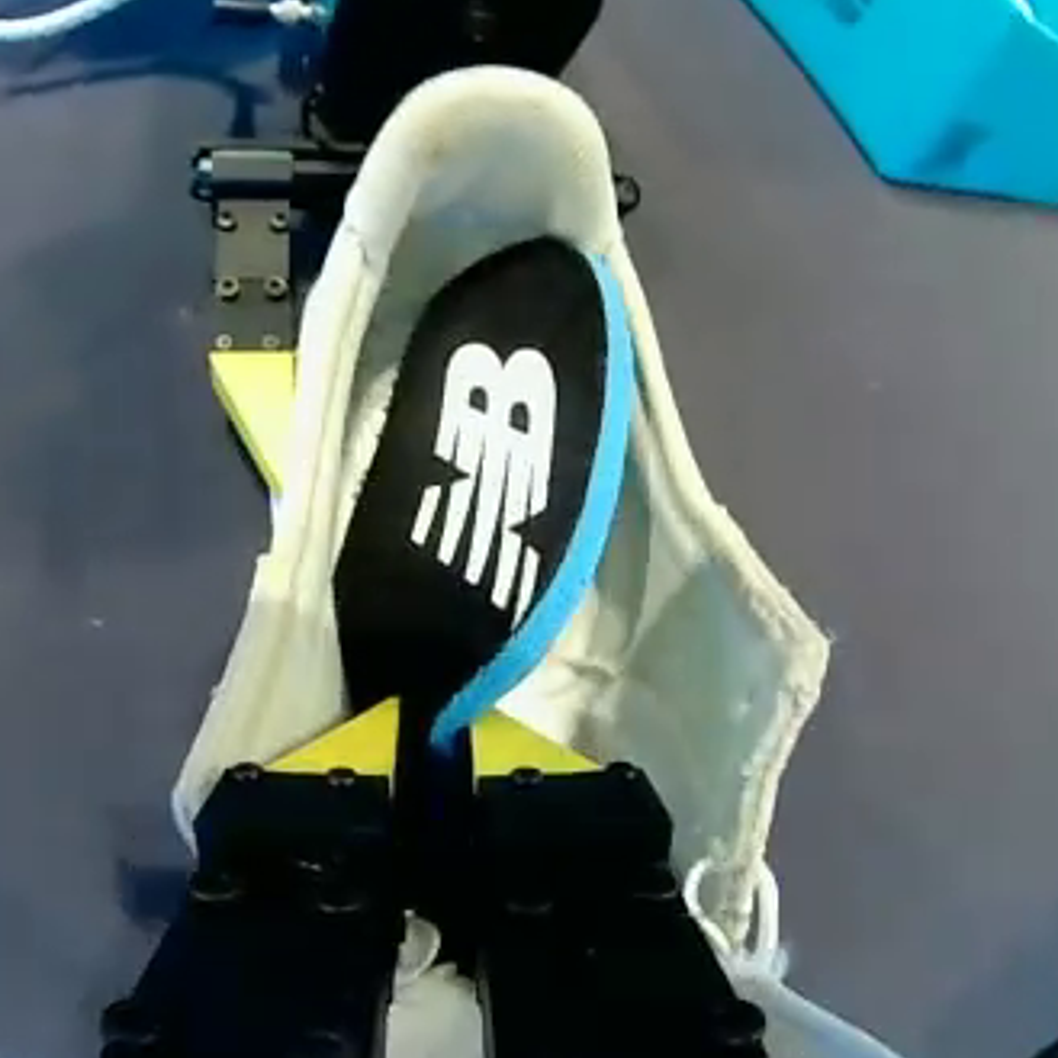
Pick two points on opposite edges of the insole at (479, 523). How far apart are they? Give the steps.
Physical size ≈ 8.9 cm
Endpoints: (419, 718), (567, 245)
Size in the image = √((567 − 419)² + (718 − 245)²) = 496 px
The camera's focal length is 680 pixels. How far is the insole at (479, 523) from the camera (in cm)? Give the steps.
Depth = focal length × physical size ÷ size in the image = 680 × 8.9 ÷ 496 = 12.2 cm
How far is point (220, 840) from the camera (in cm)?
7.2
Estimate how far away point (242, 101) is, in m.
0.254
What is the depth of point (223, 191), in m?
0.166
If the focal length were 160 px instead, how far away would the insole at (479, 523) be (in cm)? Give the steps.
Depth = focal length × physical size ÷ size in the image = 160 × 8.9 ÷ 496 = 2.9 cm
